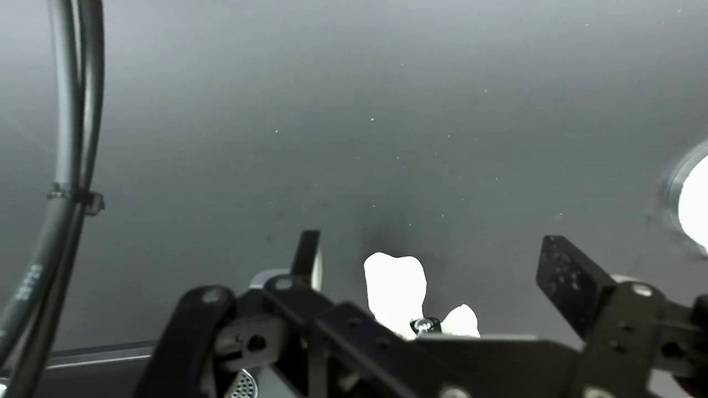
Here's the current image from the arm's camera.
Calculate the distance from the point at 125,68 to the point at 671,356. [millimetres] Answer: 560 millimetres.
Calculate the distance from the point at 121,333 to the point at 434,310. [millimetres] Answer: 459 millimetres.
Calculate the distance from the point at 561,381 to the point at 150,331. [millimetres] Answer: 634 millimetres.
